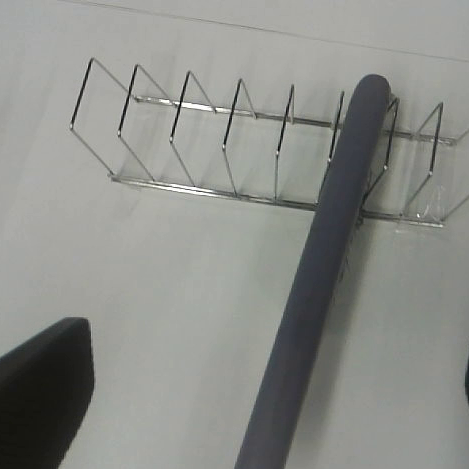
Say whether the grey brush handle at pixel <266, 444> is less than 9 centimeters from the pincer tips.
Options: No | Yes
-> No
